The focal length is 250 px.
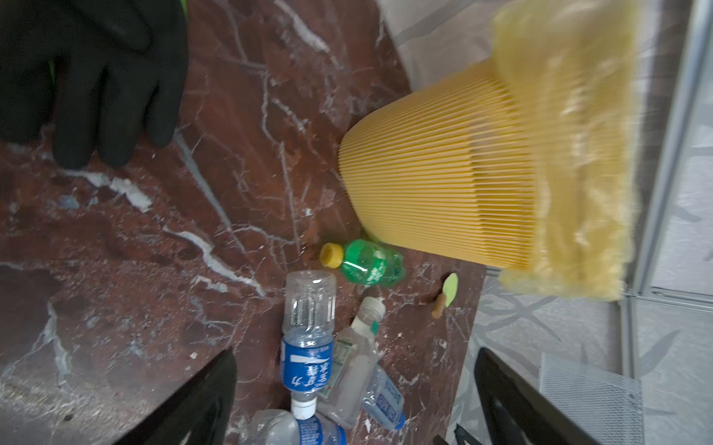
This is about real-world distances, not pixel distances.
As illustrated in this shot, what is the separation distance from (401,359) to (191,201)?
48.2cm

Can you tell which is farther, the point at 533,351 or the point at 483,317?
the point at 483,317

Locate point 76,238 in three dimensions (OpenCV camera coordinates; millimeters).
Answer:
(-217, 12, 194)

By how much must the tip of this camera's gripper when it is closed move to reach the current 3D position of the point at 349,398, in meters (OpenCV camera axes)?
(-0.007, 0.167, 0.234)

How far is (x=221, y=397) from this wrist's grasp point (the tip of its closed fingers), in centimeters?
4.6

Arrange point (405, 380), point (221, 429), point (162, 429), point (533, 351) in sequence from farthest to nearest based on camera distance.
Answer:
point (533, 351)
point (405, 380)
point (221, 429)
point (162, 429)

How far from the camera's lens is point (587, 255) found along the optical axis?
20.4 cm

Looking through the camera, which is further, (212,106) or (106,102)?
(212,106)

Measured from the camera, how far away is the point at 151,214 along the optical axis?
0.743 feet

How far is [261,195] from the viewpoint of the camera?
300mm

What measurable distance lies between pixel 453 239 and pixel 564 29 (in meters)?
0.196

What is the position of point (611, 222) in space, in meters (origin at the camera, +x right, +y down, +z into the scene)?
(0.187, 0.000, 0.182)

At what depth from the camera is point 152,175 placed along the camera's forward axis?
226 millimetres

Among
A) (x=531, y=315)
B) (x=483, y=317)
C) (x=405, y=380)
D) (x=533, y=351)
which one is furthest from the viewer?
(x=483, y=317)

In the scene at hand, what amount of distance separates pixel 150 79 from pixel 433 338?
2.238ft

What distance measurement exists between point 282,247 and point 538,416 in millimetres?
294

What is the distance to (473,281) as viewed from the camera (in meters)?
0.822

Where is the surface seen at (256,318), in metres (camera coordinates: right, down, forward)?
(-0.118, 0.108, 0.299)

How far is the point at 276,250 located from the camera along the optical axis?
315 millimetres

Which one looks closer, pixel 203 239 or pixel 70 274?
pixel 70 274

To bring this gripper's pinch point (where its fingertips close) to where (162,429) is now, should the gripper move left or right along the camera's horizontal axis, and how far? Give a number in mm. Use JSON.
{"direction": "left", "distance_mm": 46}

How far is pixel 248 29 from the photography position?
28.5 centimetres

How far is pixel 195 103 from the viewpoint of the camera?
0.816 feet

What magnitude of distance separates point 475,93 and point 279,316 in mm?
321

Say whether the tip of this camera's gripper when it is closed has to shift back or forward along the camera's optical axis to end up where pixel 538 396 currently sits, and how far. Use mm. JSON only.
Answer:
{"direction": "back", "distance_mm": 25}

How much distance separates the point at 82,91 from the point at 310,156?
0.705ft

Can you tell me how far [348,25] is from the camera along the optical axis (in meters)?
0.394
